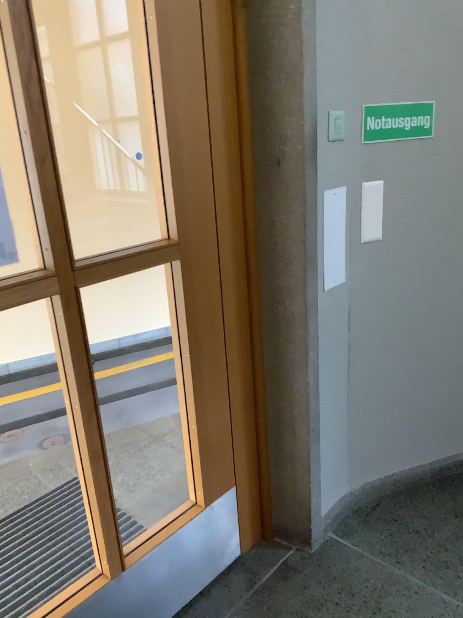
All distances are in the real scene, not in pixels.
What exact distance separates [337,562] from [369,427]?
0.52m

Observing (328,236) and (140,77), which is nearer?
(140,77)

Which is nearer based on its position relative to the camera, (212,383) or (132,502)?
(212,383)

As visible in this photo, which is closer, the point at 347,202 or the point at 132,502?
the point at 347,202

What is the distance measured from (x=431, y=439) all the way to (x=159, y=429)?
4.45 ft

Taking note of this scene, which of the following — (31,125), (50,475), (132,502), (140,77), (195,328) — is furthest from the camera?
(50,475)

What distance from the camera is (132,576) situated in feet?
4.98

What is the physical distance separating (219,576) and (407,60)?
6.20ft

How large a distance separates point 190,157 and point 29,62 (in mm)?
477

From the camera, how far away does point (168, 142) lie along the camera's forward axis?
4.42 feet

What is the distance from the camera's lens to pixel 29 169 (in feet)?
3.64

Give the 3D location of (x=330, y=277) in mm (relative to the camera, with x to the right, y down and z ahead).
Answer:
(345, -85, 1775)

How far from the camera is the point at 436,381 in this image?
85.2 inches

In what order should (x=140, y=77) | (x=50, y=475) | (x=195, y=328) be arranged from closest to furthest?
1. (x=140, y=77)
2. (x=195, y=328)
3. (x=50, y=475)

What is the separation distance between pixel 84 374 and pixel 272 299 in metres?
0.66

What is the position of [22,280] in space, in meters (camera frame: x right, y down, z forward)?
(-0.46, -0.05, 1.14)

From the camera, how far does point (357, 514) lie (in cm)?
206

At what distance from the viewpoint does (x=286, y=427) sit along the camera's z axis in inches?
70.9

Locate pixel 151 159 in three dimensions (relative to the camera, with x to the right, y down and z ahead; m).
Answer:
(-0.20, -0.37, 1.34)

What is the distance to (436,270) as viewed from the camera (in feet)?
6.54

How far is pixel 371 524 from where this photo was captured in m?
2.01

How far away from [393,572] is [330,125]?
153cm

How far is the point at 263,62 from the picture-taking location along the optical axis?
1.43m
